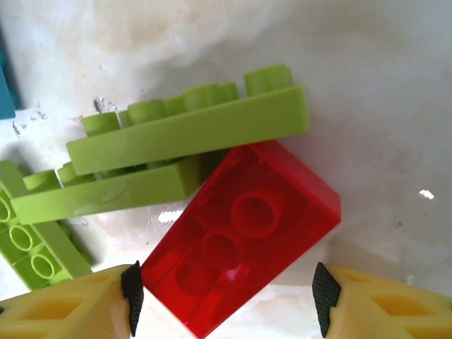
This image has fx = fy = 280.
- Where do I need to move, side to side and up and down, to be pointing at the upside-down red lego near x=240, y=240 (inches)?
- 0.1 inches to the right, 0.8 inches up
- What is the depth value of the upside-down red lego near x=240, y=240 (inches)?
- 3.1 inches
